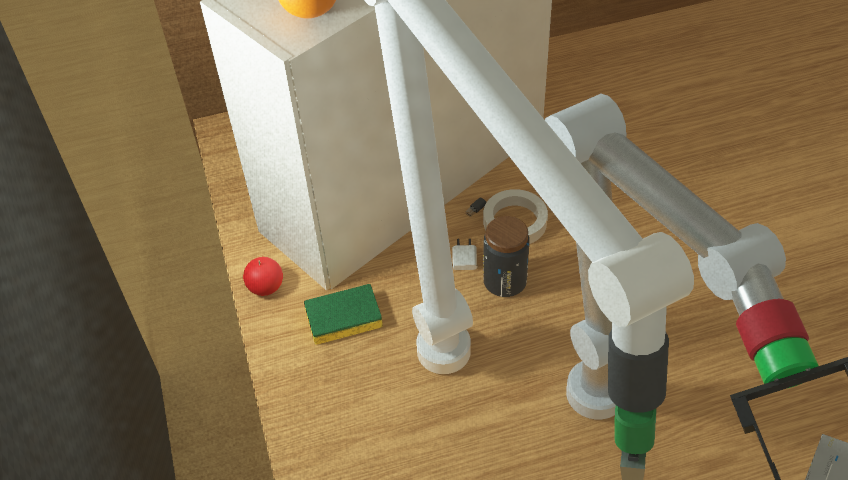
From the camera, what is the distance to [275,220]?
1594 millimetres

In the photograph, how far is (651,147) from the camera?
178.2 centimetres

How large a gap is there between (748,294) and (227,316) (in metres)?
1.71

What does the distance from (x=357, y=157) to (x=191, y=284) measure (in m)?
1.31

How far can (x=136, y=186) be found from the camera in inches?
113.02

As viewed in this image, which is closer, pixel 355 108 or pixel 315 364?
pixel 355 108

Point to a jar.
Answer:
[506, 256]

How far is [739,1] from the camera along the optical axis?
6.711 ft

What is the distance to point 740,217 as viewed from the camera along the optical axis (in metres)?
1.67

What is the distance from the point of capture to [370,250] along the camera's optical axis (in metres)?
1.62

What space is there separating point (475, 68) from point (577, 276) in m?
0.70

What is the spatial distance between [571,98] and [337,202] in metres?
0.60

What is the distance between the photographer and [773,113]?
1827mm

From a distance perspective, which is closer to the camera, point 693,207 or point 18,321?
point 693,207

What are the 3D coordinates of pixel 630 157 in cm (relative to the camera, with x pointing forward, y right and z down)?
(113.2, 23.6, -9.4)

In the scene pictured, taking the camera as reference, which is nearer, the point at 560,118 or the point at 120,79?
the point at 560,118

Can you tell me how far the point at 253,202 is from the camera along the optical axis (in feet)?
5.33

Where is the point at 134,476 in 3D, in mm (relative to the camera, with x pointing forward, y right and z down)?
(1767, -517, 422)
